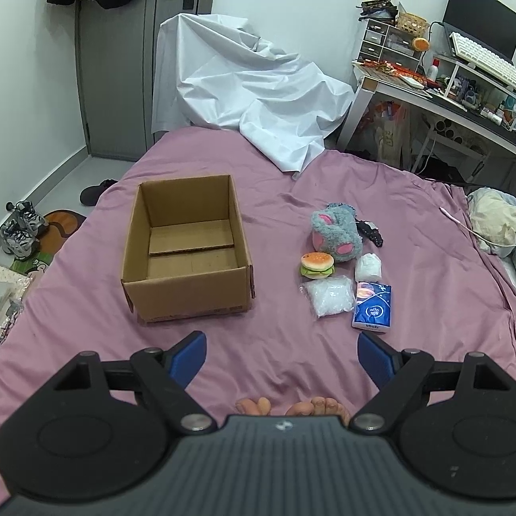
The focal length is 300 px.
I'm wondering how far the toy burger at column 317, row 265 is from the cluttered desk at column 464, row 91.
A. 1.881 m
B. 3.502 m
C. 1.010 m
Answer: C
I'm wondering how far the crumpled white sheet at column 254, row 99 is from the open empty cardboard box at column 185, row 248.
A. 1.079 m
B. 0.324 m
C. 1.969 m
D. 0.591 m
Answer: D
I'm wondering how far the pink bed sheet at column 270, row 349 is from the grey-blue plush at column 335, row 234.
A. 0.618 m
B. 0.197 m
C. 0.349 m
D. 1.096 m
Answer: B
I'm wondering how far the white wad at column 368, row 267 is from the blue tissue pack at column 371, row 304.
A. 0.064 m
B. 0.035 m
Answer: A
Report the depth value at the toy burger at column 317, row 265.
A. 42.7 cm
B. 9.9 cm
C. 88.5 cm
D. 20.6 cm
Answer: A
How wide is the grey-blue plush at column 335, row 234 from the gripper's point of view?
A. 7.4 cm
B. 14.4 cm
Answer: A
